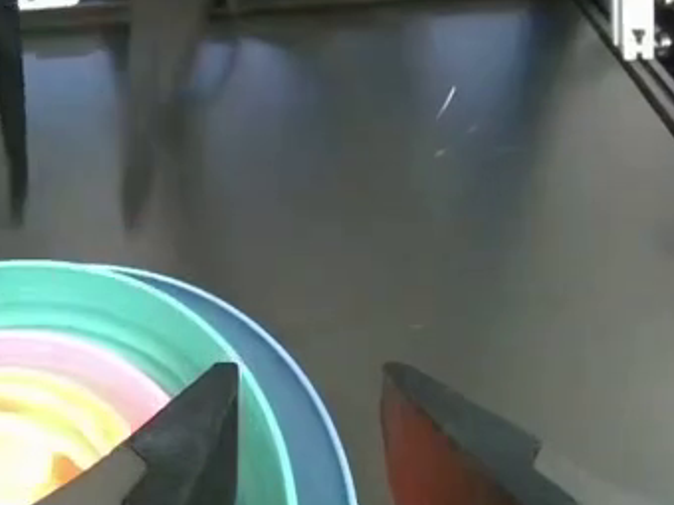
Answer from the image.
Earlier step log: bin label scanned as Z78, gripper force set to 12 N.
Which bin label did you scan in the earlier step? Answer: Z78
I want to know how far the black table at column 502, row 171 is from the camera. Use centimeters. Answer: 39.9
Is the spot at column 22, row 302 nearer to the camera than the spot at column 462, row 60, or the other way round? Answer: spot at column 22, row 302
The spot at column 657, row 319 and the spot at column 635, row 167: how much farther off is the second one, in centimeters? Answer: 7.8
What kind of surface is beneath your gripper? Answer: A dark, shiny, flat surface
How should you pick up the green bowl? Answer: Pinch its rim gently between your gripper fingers and lift it slowly so that whatever is inside stays put.
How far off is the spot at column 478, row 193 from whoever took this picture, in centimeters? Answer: 38.5
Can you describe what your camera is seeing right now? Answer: Your gripper fingers are over a dark, shiny surface, with a nested set of round, bowl-like items in blue, green, pink and yellow at the lower left.
